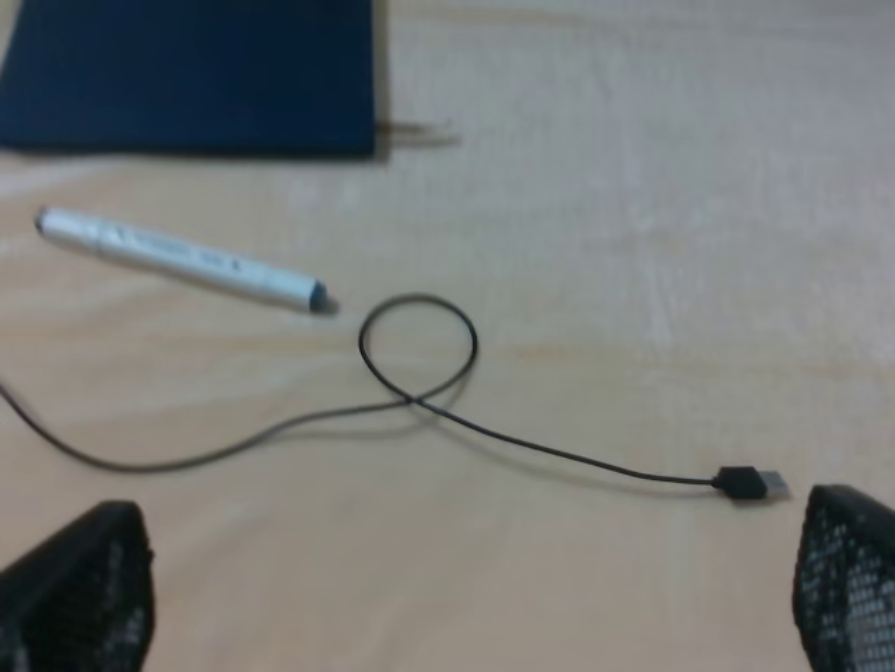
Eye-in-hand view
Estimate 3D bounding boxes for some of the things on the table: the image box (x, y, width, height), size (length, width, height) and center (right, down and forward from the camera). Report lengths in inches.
1. white marker pen: [35, 209, 292, 103], [5.9, 0.6, 0.6], [-5.3, -1.4, 16.9] in

